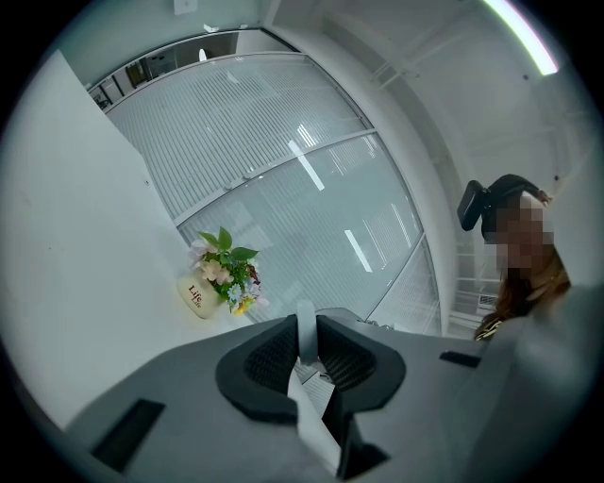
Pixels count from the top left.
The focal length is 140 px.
Query: Order the cream flower pot @ (196, 296) and point (270, 145) by distance to the camera: which is closest?
A) point (270, 145)
B) the cream flower pot @ (196, 296)
Result: B
Query: Does the gap between the lens and point (281, 214) exceed 83 cm?
A) Yes
B) No
Result: B
Query: Is point (273, 231) set back farther from the camera than point (363, 142)?
A) Yes
B) No
Result: B
Query: how far away is point (251, 208) from the camera in this shot
A) 213 cm
B) 60 cm
C) 113 cm
Result: B
Query: What depth would a depth sensor at the camera report for point (326, 215)?
A) 151 cm
B) 75 cm
Result: B
Query: How far off is point (425, 314) from whoever took this picture?
A) 61 cm
B) 15 cm
C) 30 cm
D) 125 cm
Result: D
Query: I want to know how far point (281, 214) is from point (251, 208).
A) 3 cm
B) 8 cm
C) 5 cm
D) 14 cm
Result: D
